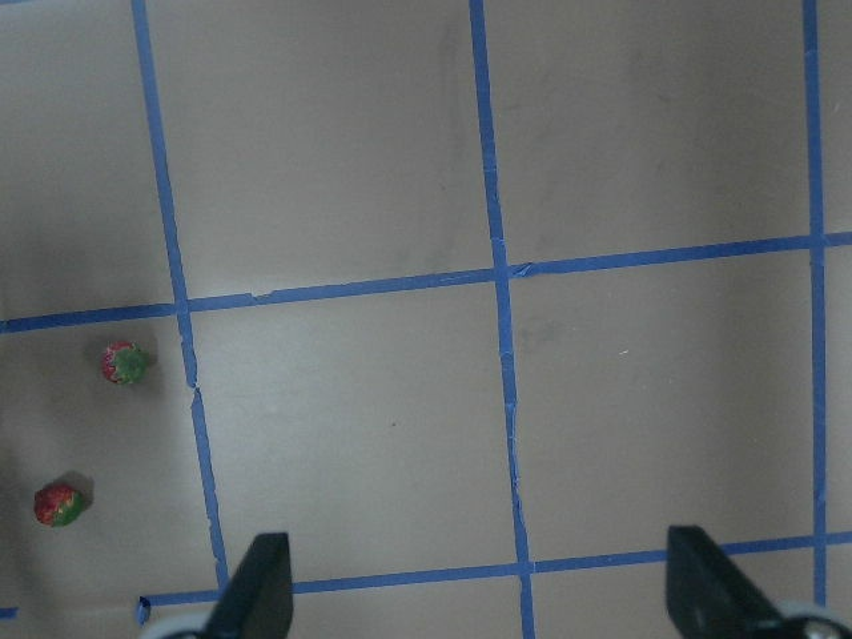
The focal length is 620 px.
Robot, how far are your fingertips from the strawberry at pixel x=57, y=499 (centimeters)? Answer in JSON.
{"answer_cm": 43.7}

